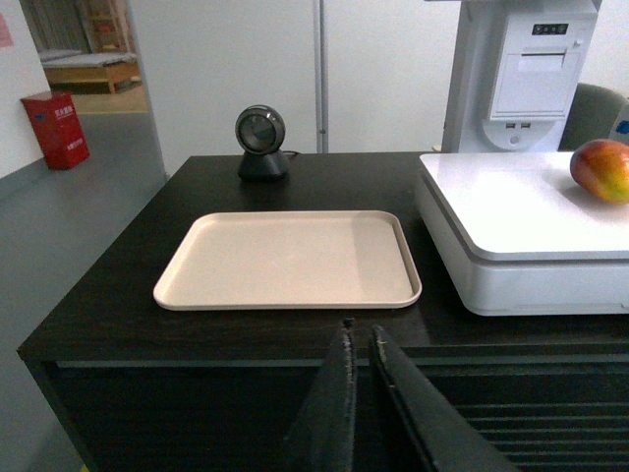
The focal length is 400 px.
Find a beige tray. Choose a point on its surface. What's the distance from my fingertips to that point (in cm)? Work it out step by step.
Where the fingertips would meet: at (357, 334), depth ≈ 10.0 cm
Beige tray: at (278, 260), depth ≈ 50.9 cm
Ahead = object depth - fingertip depth = 50.9 - 10.0 = 40.9 cm
Right of the fingertips ≈ -6.5 cm
Down from the fingertips ≈ -0.3 cm
Total distance = √(ahead² + right² + down²) = √(40.9² + (-6.5)² + (-0.3)²) = 41.4 cm
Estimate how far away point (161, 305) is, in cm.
42.8
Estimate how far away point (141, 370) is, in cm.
39.5
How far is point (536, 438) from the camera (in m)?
0.422
